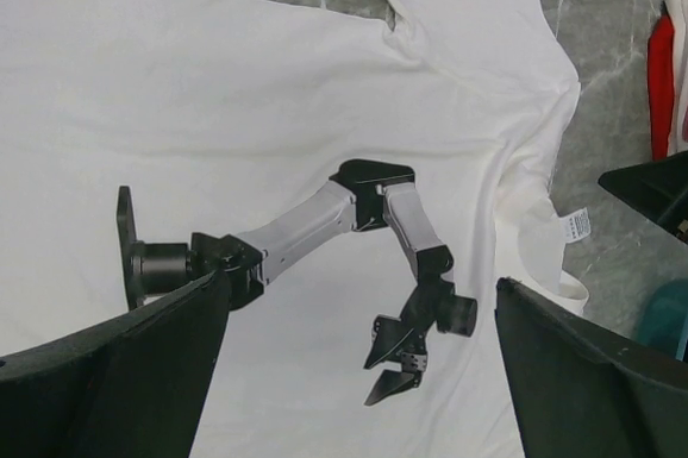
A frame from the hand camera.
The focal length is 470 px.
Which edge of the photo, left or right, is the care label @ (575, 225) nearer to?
right
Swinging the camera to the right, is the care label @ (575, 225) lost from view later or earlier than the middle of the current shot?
later
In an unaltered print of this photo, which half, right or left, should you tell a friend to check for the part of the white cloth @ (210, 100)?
left
